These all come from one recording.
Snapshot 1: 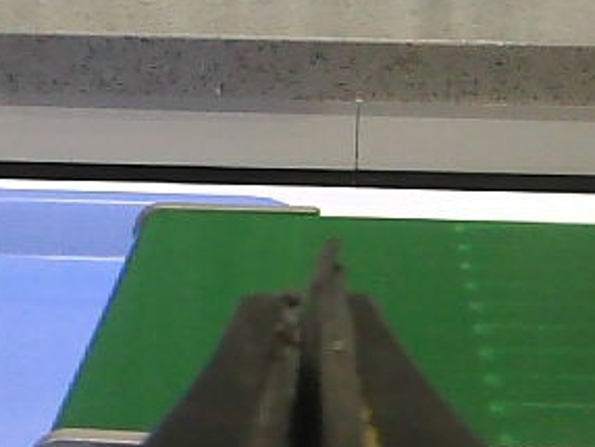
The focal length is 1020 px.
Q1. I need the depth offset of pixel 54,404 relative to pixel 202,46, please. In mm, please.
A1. -164

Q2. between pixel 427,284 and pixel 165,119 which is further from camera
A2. pixel 165,119

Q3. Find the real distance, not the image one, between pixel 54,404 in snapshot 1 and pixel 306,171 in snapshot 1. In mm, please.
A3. 261

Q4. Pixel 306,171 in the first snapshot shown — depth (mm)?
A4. 645

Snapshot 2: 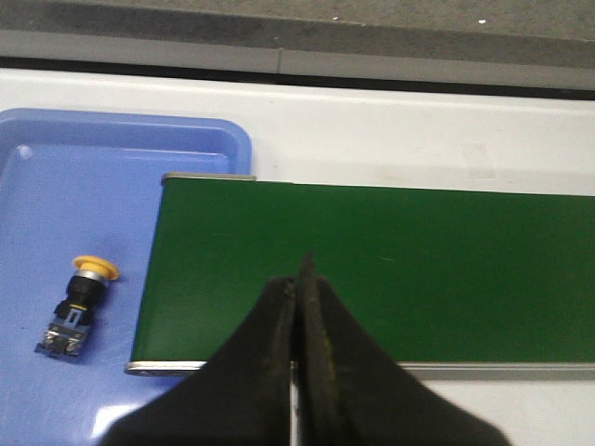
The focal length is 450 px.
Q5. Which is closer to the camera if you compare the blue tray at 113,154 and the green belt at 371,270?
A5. green belt

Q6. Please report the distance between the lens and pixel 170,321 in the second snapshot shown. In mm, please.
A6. 327

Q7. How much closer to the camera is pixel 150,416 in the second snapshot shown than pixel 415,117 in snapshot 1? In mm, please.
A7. 558

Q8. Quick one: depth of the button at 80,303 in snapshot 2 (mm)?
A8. 358

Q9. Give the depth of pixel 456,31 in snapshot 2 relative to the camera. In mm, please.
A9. 474

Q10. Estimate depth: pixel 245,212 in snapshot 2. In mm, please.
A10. 377

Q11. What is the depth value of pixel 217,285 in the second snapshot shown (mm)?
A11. 345

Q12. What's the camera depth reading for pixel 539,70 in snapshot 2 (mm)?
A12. 524

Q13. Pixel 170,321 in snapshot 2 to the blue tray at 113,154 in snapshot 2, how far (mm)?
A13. 217

